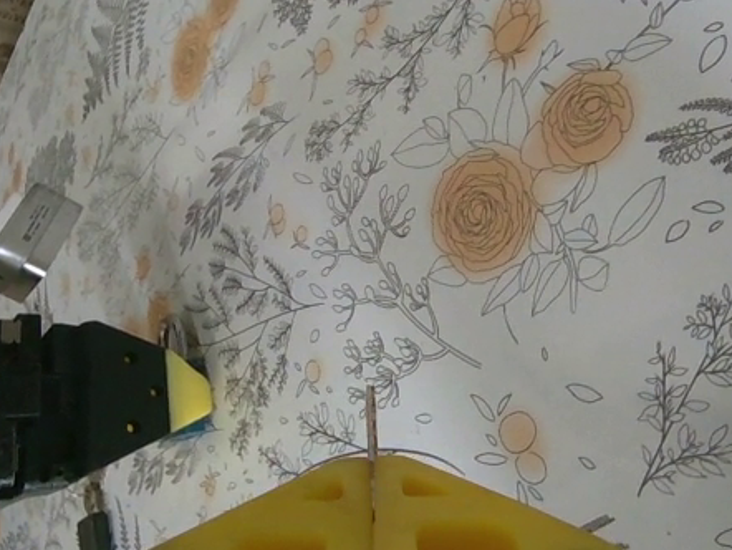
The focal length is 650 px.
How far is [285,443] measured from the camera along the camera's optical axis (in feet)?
0.867

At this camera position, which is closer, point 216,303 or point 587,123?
point 587,123

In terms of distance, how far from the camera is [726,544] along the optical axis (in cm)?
14.4

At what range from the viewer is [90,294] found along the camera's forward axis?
1.426 feet

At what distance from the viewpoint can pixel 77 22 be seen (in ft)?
1.609

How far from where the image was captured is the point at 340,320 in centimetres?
24.3

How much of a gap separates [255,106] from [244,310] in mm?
93

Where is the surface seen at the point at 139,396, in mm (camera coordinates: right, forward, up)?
(-93, 266, -50)

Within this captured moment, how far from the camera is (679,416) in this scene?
0.152 m

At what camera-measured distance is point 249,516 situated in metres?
0.075

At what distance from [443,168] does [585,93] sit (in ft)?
0.171

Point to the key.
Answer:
[371,419]

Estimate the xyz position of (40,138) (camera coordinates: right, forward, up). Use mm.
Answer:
(-278, 542, 117)

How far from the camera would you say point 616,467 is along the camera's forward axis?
0.534 feet

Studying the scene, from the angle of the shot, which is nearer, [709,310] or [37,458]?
[709,310]

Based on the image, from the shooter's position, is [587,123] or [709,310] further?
[587,123]

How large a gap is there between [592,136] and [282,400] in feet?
0.530

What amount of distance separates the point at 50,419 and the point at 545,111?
21.1 centimetres
